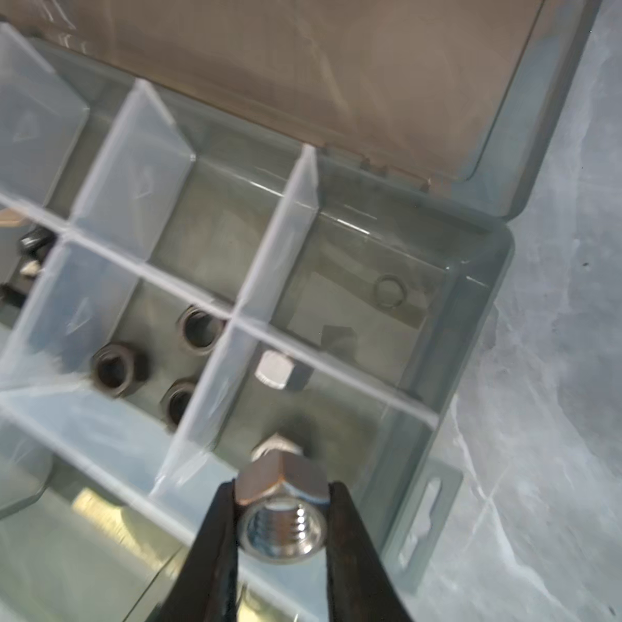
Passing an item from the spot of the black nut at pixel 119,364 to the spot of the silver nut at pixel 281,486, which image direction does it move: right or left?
Right
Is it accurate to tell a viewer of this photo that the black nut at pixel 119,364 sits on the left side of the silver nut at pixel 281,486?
Yes
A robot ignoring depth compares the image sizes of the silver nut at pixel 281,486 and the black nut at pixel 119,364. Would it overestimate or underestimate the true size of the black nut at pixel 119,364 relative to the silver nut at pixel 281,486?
Underestimate
